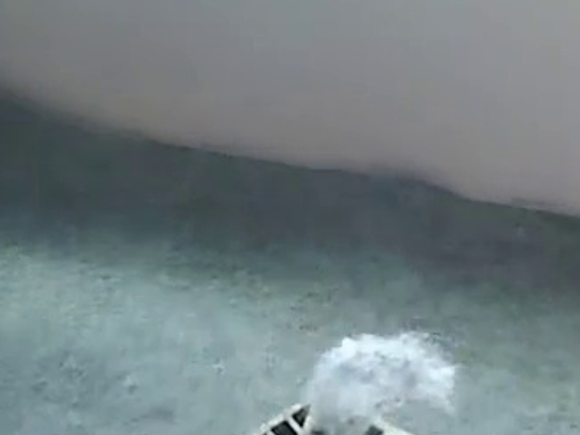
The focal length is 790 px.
Q: Is it the case that point column 505, row 321 is closer to the camera than point column 249, row 175?
A: yes
Q: quick q: point column 427, row 9 under 100 centimetres from the cam?
A: yes
Q: Say the depth of point column 27, row 178. (in cm)
A: roughly 51.6 centimetres
